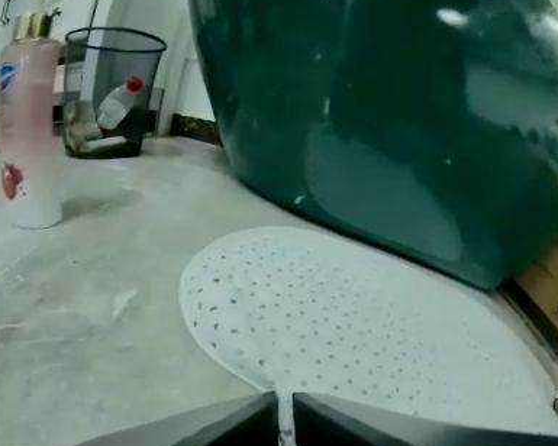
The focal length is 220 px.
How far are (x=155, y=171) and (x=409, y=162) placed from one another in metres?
0.46

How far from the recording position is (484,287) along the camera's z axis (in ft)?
1.46

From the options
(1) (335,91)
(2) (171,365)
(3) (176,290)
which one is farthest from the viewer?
(1) (335,91)

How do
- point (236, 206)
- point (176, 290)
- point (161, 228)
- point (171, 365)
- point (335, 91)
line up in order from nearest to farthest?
1. point (171, 365)
2. point (176, 290)
3. point (161, 228)
4. point (335, 91)
5. point (236, 206)

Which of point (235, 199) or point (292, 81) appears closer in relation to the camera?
point (292, 81)

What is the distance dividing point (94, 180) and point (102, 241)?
0.20m

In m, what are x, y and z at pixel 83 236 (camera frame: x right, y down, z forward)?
(-0.202, 0.003, 0.187)

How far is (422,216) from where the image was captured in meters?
0.36

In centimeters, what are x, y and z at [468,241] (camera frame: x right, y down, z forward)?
(39.2, 1.6, 37.2)

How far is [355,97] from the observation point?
0.29m

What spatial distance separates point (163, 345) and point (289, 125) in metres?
0.33

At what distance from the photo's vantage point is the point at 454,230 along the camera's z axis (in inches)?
14.33

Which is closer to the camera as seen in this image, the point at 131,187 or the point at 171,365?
the point at 171,365

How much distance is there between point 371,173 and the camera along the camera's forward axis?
1.107ft

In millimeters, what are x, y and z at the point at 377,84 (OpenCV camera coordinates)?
(131, -198, 281)

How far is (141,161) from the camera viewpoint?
46.4 cm

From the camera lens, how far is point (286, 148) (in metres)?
0.36

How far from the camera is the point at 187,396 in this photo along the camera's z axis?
0.298 ft

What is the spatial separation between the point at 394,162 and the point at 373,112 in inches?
3.26

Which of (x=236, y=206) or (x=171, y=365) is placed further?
(x=236, y=206)

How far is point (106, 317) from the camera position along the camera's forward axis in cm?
11.8

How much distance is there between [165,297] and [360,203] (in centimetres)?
32.2

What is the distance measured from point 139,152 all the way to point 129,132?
0.193 feet
